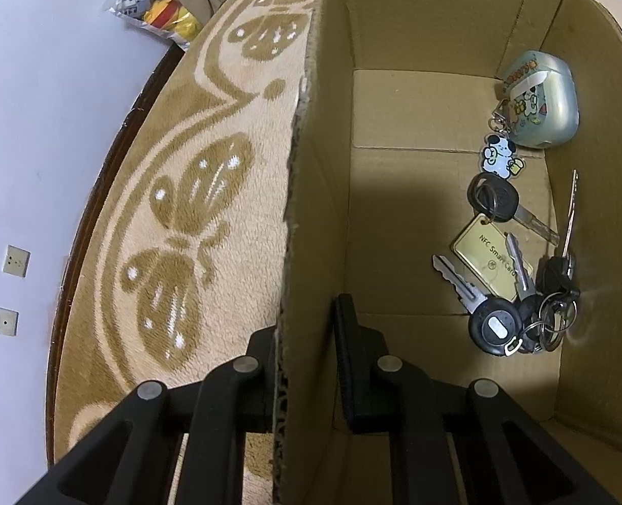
true distance the point at (403, 168) to the point at (446, 177) - 3 cm.
true distance the point at (156, 244) to the point at (415, 313) - 21 cm.
true distance the point at (93, 396) to the point at (99, 292) - 11 cm.
the point at (93, 396) distance from lens - 23 cm.
the point at (386, 292) or the point at (156, 244) in front - The point at (386, 292).
